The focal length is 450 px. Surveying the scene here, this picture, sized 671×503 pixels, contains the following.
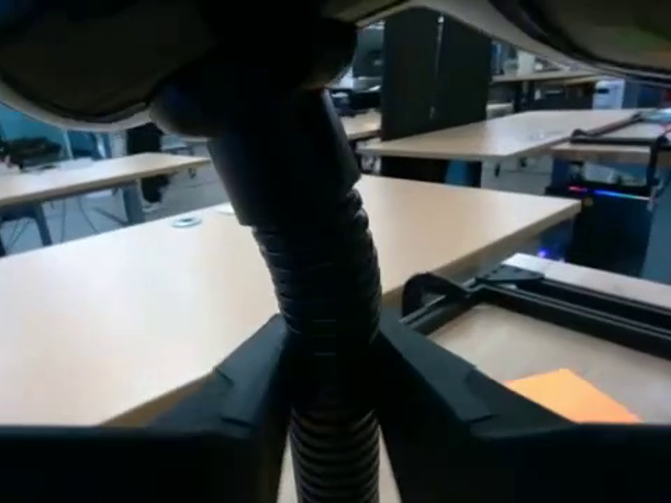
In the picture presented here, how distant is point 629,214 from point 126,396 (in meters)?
2.004

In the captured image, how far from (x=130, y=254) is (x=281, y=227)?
0.873 meters

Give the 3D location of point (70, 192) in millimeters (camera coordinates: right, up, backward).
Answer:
(-1093, 245, -1767)

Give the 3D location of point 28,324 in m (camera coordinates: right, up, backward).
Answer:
(-0.423, -0.101, -0.583)

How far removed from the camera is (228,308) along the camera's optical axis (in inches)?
24.32

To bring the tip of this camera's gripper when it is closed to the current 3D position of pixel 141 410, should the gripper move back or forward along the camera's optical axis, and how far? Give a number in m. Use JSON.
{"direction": "forward", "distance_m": 0.311}

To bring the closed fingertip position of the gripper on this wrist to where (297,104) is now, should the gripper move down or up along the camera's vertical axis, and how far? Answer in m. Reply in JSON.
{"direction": "up", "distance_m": 0.043}

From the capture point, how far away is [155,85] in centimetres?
7.0

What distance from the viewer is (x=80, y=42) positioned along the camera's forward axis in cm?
6.2

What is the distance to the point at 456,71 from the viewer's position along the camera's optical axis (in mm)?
2450

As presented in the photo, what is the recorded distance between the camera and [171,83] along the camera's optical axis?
70 mm

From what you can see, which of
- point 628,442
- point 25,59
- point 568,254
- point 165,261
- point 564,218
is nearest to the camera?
point 628,442

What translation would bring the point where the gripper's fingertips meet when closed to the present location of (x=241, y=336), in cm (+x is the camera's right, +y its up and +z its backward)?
(-11.6, -8.4, -43.6)

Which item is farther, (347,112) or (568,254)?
(347,112)

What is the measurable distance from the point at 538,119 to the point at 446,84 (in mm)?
612

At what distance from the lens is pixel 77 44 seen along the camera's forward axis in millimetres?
63

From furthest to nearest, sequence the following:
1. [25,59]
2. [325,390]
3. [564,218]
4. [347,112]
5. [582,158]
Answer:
[347,112] > [582,158] > [564,218] > [325,390] > [25,59]

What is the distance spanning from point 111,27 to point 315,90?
3.2 centimetres

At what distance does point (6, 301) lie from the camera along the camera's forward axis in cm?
66.3

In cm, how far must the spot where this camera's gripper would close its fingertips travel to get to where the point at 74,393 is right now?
44.4

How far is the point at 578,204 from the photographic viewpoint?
3.429 feet

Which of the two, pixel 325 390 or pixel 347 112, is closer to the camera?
pixel 325 390

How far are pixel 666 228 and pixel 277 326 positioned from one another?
6.748 ft

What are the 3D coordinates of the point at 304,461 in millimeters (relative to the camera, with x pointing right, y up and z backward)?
(-7, -45, -97)

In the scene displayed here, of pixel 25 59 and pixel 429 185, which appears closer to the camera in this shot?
pixel 25 59

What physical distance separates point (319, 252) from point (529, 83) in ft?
13.765

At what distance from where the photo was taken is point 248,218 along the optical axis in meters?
0.080
